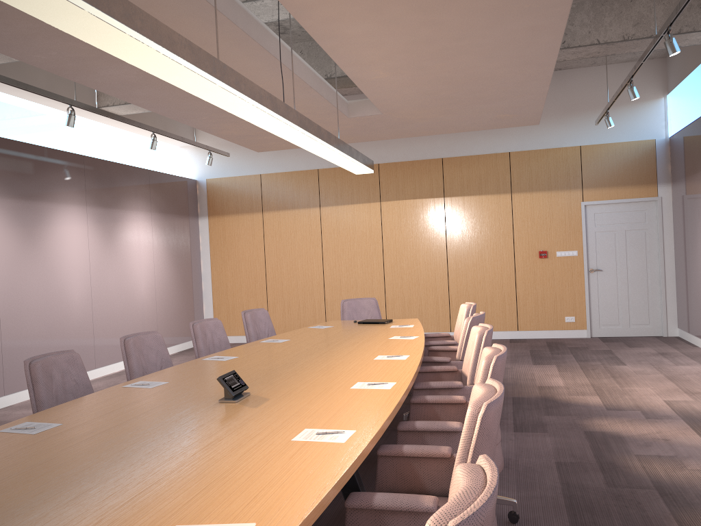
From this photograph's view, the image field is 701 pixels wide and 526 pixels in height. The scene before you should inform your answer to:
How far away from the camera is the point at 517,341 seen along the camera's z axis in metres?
9.64

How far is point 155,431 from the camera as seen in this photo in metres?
2.74

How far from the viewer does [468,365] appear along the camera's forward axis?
4.37 meters

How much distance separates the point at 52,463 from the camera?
7.72 feet

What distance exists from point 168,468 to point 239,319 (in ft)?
29.5

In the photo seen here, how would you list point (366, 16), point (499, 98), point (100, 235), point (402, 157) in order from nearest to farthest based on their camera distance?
point (366, 16), point (499, 98), point (100, 235), point (402, 157)

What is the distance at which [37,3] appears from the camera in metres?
2.05

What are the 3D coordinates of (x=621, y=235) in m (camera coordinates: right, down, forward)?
(4.24, -0.43, 9.52)

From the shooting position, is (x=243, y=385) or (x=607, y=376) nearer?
(x=243, y=385)

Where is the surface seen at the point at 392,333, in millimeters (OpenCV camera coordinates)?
(394, 656, 5679)

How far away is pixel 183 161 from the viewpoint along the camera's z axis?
446 inches

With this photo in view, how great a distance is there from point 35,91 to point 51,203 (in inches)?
88.2

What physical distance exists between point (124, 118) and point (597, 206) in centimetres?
705

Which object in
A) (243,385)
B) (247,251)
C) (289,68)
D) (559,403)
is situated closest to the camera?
(243,385)

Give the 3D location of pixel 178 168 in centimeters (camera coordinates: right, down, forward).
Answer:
(-320, -175, 1128)

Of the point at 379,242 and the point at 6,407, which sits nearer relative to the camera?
the point at 6,407

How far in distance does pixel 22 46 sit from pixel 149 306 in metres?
5.80

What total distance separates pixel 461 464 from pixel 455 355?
13.0ft

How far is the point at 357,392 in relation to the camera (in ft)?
10.9

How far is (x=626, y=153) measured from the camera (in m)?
9.42

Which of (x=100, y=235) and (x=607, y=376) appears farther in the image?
(x=100, y=235)

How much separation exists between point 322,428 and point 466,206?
786 centimetres

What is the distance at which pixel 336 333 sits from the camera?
584 centimetres
